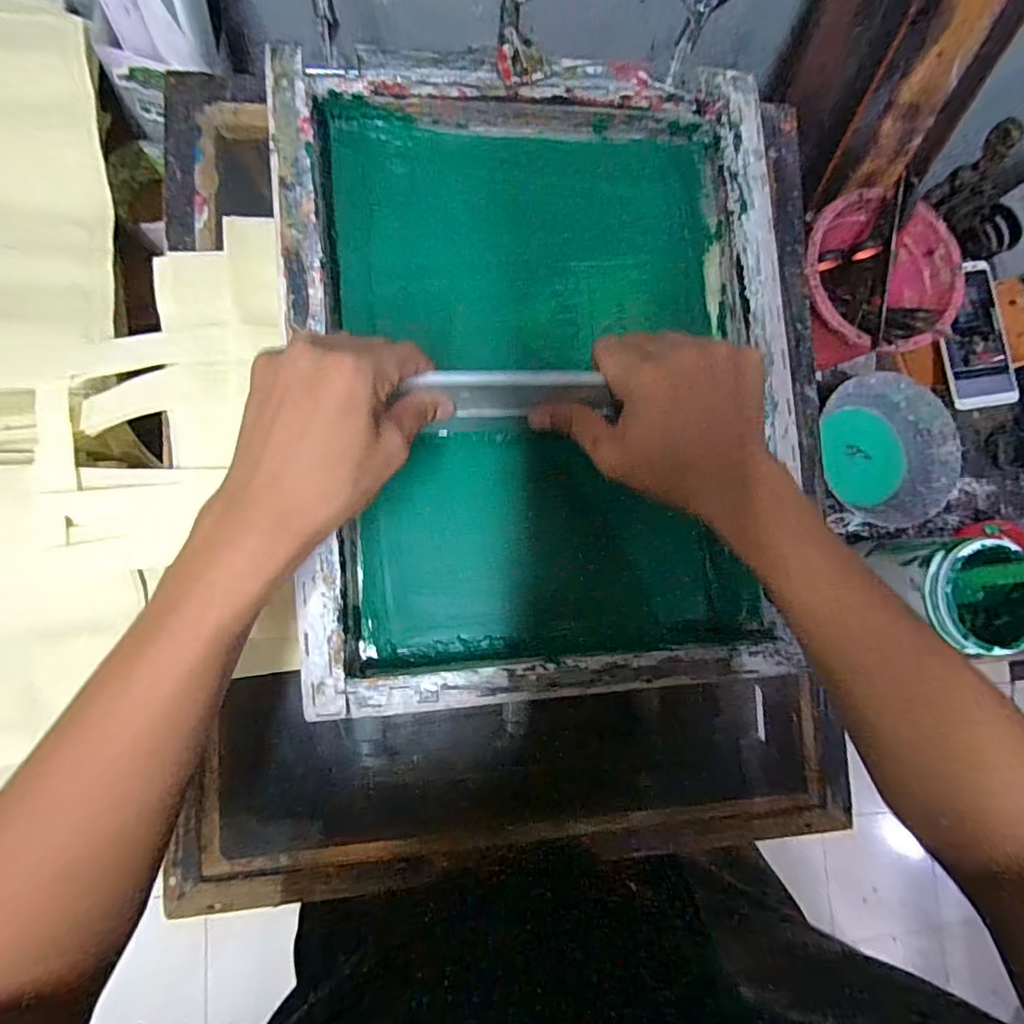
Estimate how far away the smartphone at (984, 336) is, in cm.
54.5
